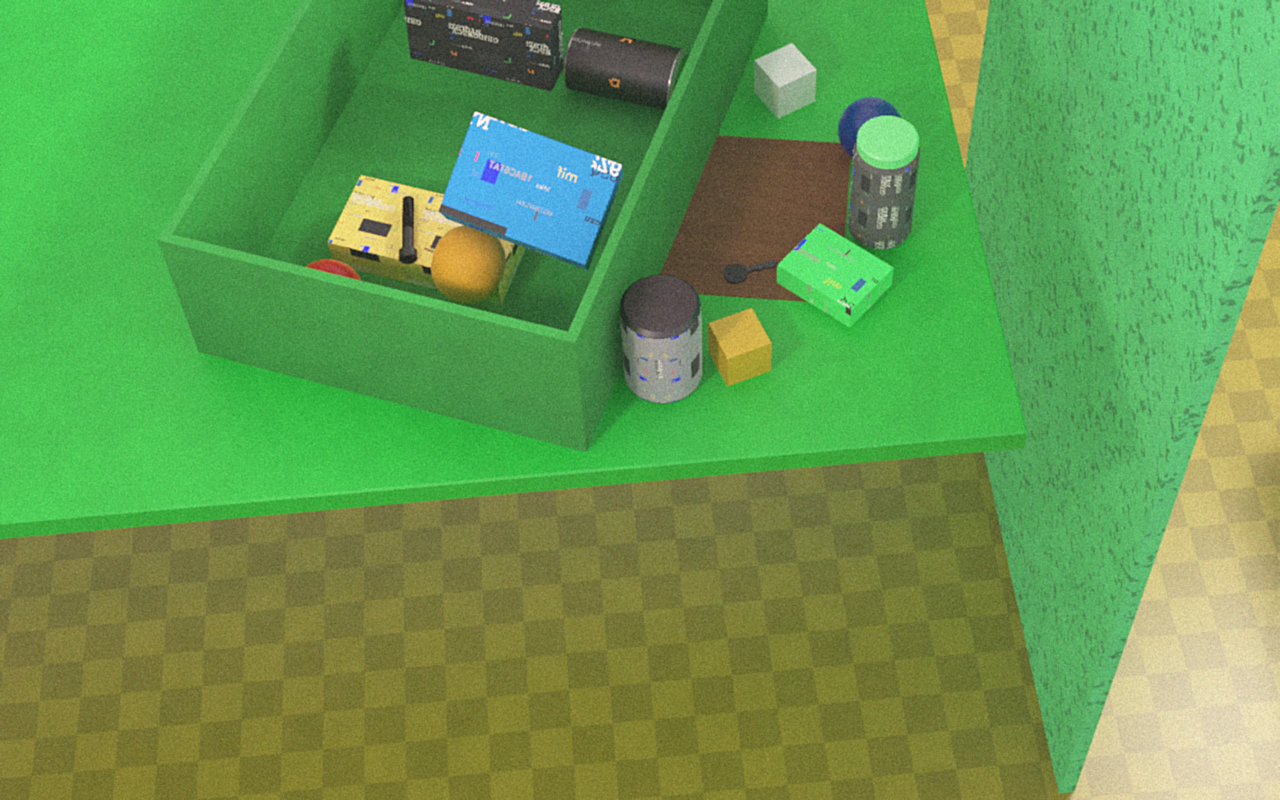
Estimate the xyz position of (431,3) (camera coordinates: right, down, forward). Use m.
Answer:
(-0.210, -0.400, 1.994)

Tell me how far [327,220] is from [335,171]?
66mm

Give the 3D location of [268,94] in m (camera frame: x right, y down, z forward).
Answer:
(-0.359, -0.295, 1.910)

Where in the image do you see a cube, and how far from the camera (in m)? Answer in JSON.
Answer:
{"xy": [739, 347], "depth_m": 1.846}

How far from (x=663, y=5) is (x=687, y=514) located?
836 mm

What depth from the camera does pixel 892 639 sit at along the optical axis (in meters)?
2.63

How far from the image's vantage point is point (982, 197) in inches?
104.36

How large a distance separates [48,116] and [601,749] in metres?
1.05

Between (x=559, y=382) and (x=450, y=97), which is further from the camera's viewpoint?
(x=450, y=97)

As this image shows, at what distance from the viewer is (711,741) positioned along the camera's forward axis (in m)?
2.56

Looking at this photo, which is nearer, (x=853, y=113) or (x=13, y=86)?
(x=853, y=113)

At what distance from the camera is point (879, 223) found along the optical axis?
1.93m

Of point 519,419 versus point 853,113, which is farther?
point 853,113

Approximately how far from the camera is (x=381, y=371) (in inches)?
72.46

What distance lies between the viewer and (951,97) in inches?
125.81

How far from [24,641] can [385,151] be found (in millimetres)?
1025

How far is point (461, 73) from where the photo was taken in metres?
2.12

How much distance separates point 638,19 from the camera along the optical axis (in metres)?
2.16

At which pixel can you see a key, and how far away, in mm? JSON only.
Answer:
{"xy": [742, 271], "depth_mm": 1949}
